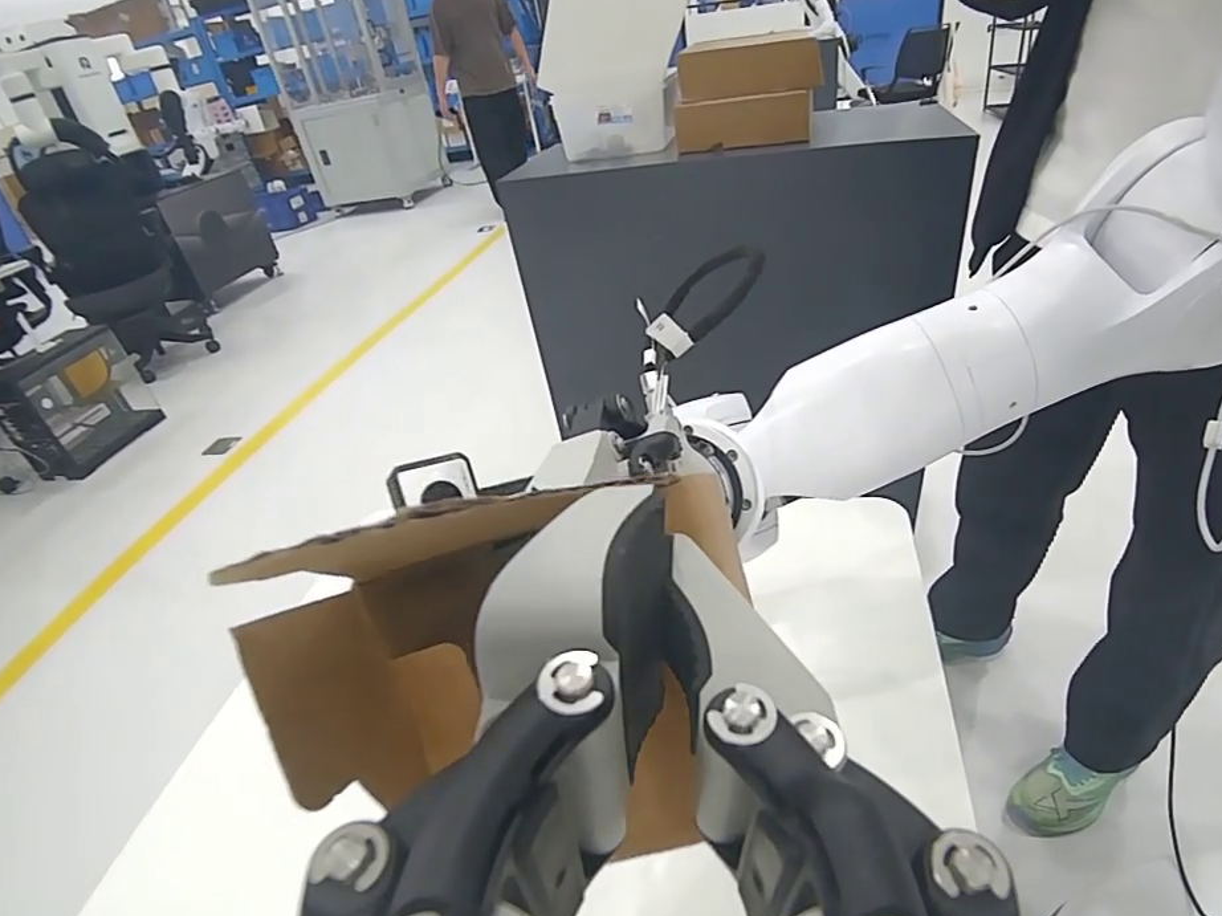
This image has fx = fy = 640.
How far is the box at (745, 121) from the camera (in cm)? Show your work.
Actual span ≈ 20.9 cm
Edge pixels: (675, 128), (811, 115)
Apparent span = √((811 - 675)² + (128 - 115)²) = 137 px
Depth = focal length · actual span / apparent span = 640 · 20.9 / 137 = 97.6 cm
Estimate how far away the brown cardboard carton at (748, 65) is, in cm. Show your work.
Actual span ≈ 21.0 cm
Edge pixels: (677, 72), (820, 60)
Apparent span = √((820 - 677)² + (72 - 60)²) = 144 px
Depth = focal length · actual span / apparent span = 640 · 21.0 / 144 = 93.3 cm
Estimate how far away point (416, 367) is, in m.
2.692
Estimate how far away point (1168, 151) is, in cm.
33.1
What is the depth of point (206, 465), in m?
2.257
